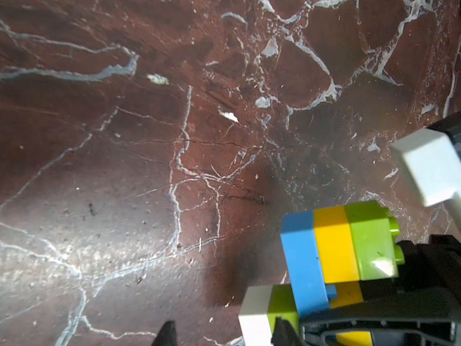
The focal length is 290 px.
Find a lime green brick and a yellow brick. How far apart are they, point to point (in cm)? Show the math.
Lime green brick: at (376, 230), depth ≈ 17.0 cm
Yellow brick: at (333, 233), depth ≈ 17.3 cm
Offset in the image plane ≈ 2.4 cm
Depth offset = 17.3 - 17.0 = 0.3 cm
Straight-line distance = √(offset in the image plane² + depth offset²) = √(2.4² + 0.3²) = 2.4 cm
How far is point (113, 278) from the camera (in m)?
0.157
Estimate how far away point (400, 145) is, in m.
0.160
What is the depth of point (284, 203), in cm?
22.6
